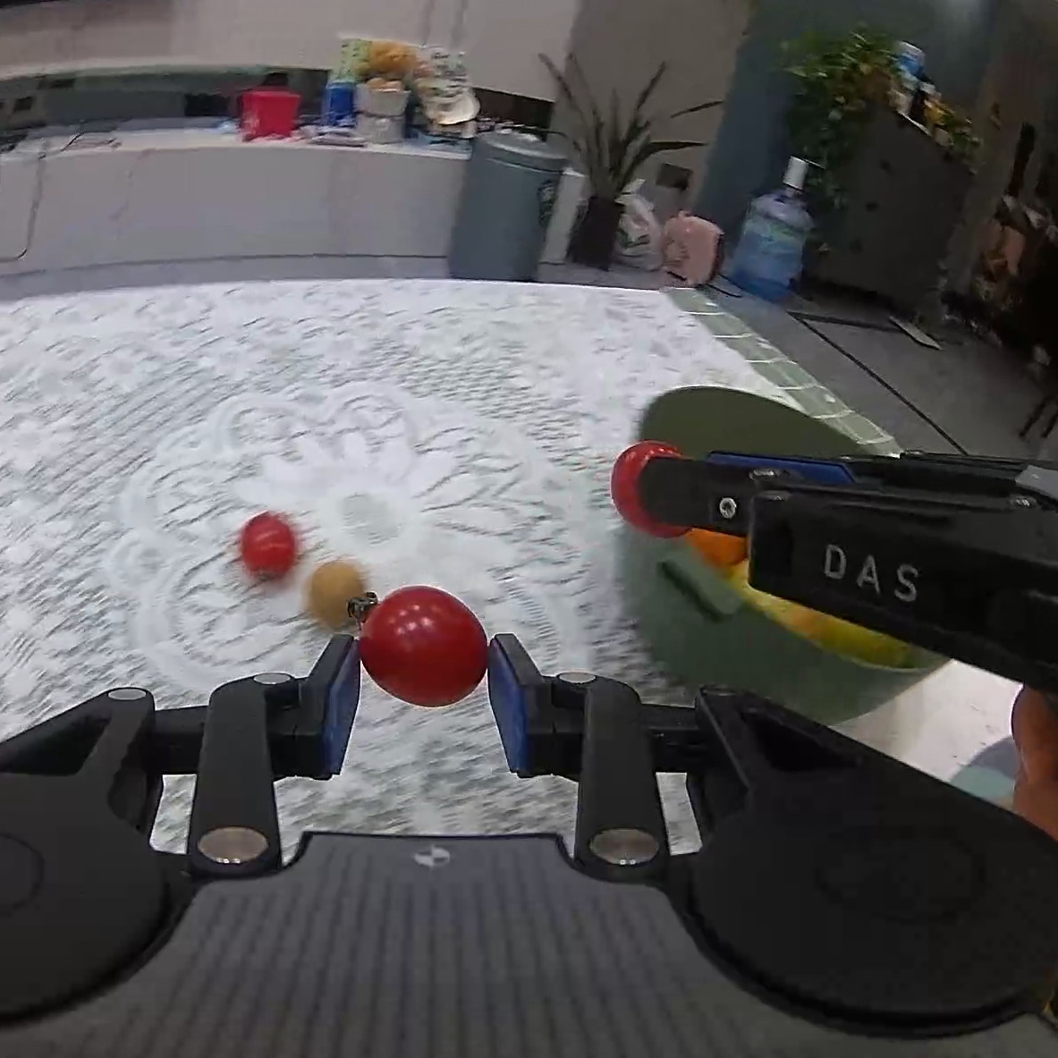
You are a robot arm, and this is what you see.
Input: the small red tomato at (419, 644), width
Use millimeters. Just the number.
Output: 30
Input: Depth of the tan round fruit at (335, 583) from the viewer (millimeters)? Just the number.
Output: 270
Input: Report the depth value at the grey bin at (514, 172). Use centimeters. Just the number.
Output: 151.1
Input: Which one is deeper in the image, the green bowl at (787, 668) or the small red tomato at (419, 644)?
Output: green bowl
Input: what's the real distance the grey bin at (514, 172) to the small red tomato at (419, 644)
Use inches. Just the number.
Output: 63.4
